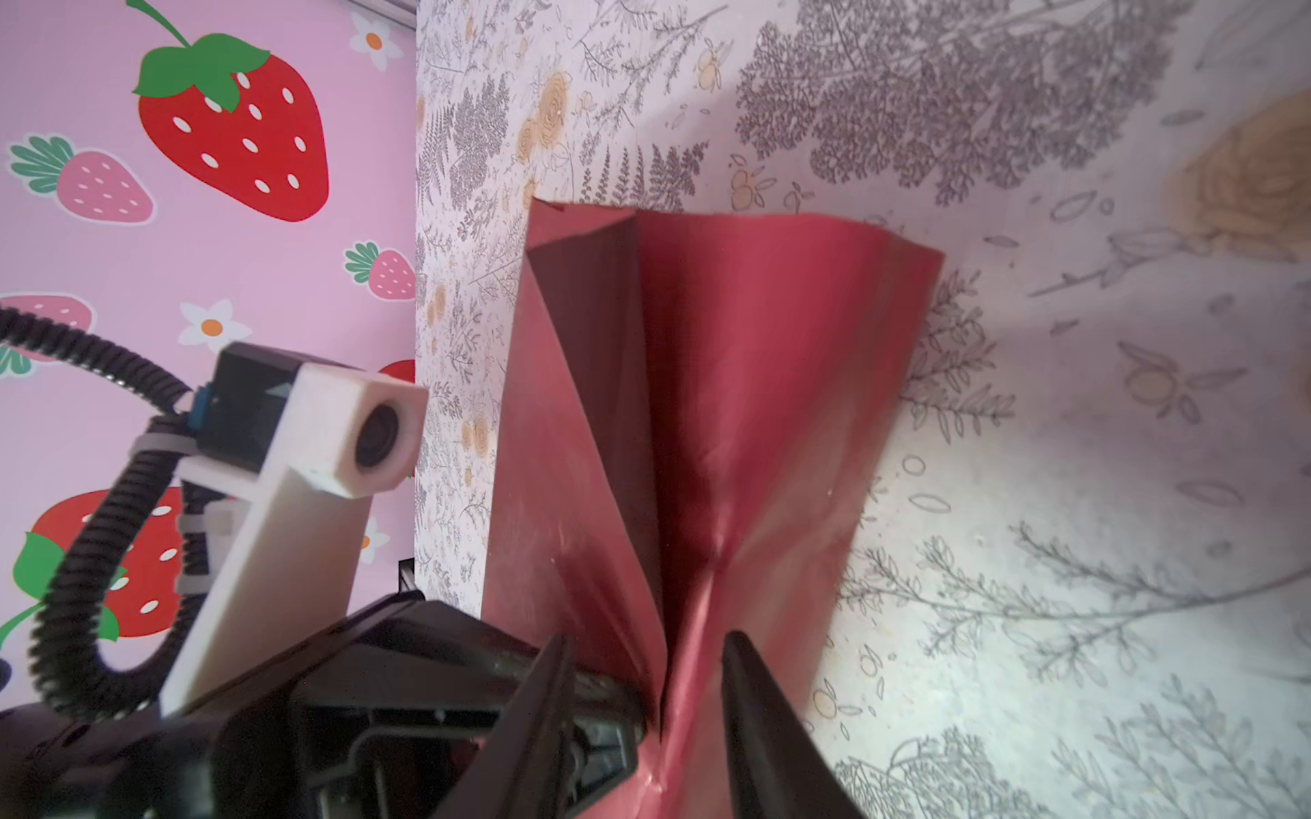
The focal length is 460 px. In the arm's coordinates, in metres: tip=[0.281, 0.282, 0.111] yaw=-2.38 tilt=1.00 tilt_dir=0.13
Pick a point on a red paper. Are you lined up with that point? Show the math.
Red paper: pixel (762, 360)
Going straight down, the gripper lands at: (753, 615)
Error right in the image ≈ 0.013 m
Error up in the image ≈ 0.058 m
Image right, in the arm's axes = (cos(yaw), sin(yaw)) = (cos(-2.38), sin(-2.38)) = (-0.724, -0.690)
Image up, in the arm's axes = (-sin(yaw), cos(yaw)) = (0.690, -0.724)
Move = error right × image right + error up × image up = 0.013 × (-0.724, -0.690) + 0.058 × (0.690, -0.724) = (0.031, -0.051) m
Target = tip + move = (0.281, 0.282) + (0.031, -0.051) = (0.312, 0.231) m
Distance to move = √(0.031² + (-0.051)²) = 0.060 m
Lined up (within 0.02 m)? 0.060 ≥ 0.02, so no
